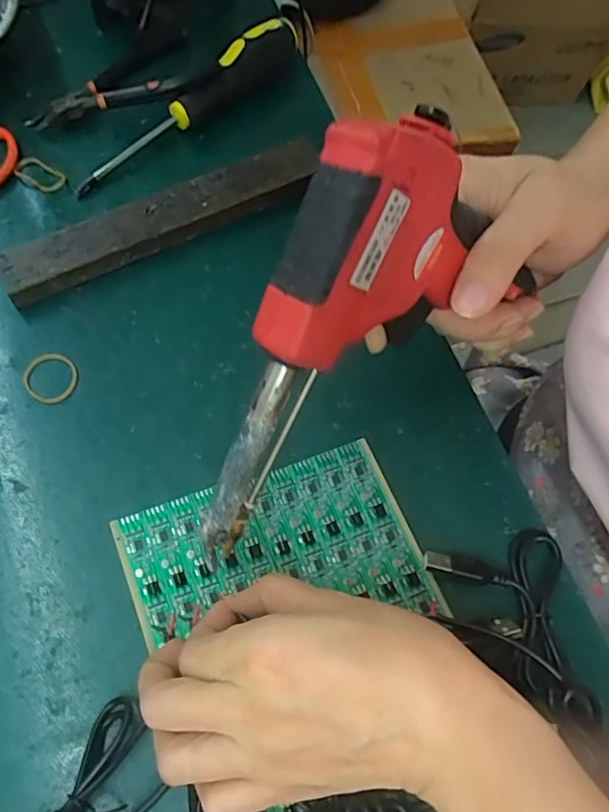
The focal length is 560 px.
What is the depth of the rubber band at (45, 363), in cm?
31.6
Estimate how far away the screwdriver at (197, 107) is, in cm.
36.3
